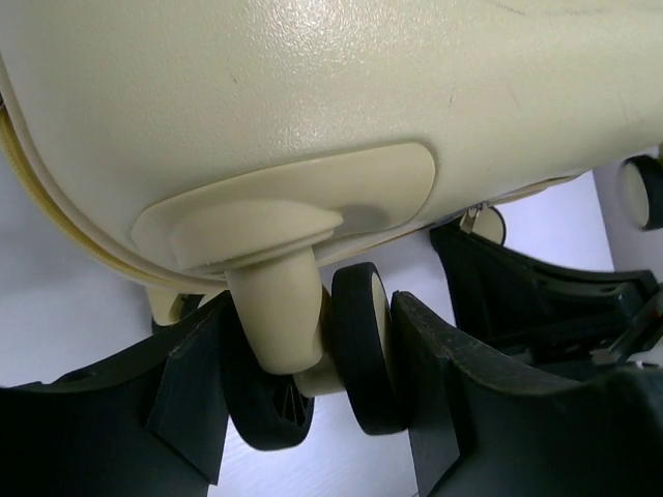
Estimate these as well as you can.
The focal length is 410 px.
Which is the far one, the black-and-cream caster wheel at 365,357 or point 342,20?
Answer: It would be the black-and-cream caster wheel at 365,357.
Please tell me the depth of the shell at 312,93 as seen from the camera. (Unit: centimeters)
Answer: It's about 8.1 centimetres away.
Tell me if point 183,480 is nearer to the camera than 18 centimetres. (Y/N)
Answer: Y
Depth estimate for point 626,349, please. (Unit: centimeters)
Answer: About 18.8 centimetres.
Please tell me the depth of point 396,107 as seen from the camera. (Unit: centimeters)
Answer: Somewhere near 9.0 centimetres.
What is the distance between the camera and point 560,247 (centimeters)?
Answer: 50.2 centimetres.
Range to point 396,59 (centimeters)?
Answer: Around 8.6 centimetres.
So how far away from us is point 224,430 in this picture (centimeters)?
Answer: 11.6 centimetres from the camera.
